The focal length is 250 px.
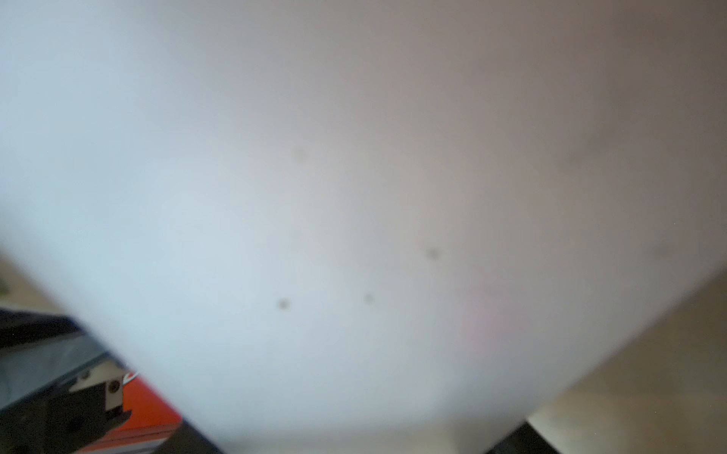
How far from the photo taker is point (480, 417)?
0.207 feet

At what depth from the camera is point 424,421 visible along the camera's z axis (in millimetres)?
62

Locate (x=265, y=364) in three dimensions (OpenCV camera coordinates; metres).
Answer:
(-0.021, 0.031, 0.059)

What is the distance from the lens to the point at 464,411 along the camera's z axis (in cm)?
6.3

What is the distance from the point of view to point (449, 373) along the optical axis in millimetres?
65

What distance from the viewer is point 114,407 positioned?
0.496ft

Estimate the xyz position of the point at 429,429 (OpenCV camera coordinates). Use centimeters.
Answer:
(1.8, 4.7, 6.1)

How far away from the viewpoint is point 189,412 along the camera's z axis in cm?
6.0

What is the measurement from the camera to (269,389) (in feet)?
0.196

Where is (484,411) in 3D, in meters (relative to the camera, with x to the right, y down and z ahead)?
(0.032, 0.045, 0.064)

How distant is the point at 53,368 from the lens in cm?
11.5

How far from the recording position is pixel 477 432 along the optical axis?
0.062 meters
